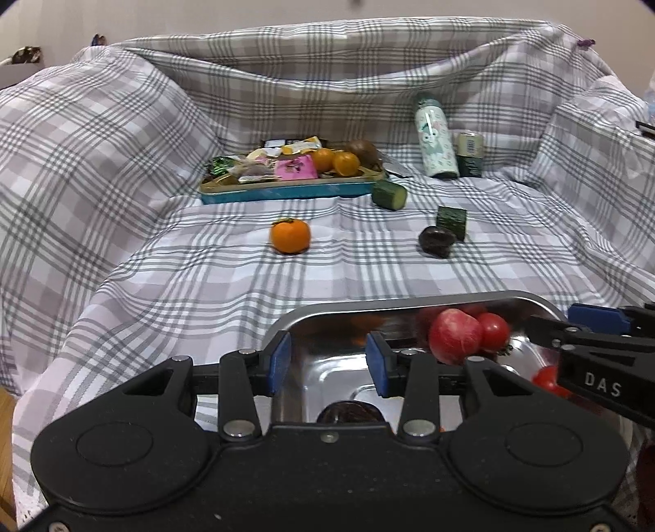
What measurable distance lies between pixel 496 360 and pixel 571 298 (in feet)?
0.430

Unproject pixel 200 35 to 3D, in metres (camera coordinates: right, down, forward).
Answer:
(-0.264, -0.470, 0.445)

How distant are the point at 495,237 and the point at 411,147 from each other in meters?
0.341

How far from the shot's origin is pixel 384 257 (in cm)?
31.2

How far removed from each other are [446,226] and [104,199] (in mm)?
433

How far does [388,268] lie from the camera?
0.970 ft

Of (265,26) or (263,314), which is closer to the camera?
(263,314)

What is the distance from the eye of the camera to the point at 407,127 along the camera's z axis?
58.8cm

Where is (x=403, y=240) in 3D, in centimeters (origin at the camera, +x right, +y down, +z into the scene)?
(8.2, -3.0, 33.7)

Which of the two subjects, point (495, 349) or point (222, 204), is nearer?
point (495, 349)

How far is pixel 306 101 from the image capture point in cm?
53.6

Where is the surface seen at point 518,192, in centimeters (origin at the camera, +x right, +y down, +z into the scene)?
(33.2, -13.3, 45.7)

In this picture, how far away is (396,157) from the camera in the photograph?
0.605 metres

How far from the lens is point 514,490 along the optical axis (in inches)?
1.43

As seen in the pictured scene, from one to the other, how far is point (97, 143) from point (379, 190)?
40.7 centimetres

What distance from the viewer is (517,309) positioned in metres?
0.232

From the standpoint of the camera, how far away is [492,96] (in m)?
0.495

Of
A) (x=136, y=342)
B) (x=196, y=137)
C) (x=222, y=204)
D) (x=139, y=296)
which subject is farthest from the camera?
(x=196, y=137)

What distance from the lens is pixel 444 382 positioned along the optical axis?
9.1 centimetres

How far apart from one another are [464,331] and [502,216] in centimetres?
28.4

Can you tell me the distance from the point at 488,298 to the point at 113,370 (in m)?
0.277

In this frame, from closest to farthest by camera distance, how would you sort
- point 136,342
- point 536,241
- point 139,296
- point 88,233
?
point 136,342
point 139,296
point 88,233
point 536,241

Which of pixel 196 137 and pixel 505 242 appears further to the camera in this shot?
pixel 196 137
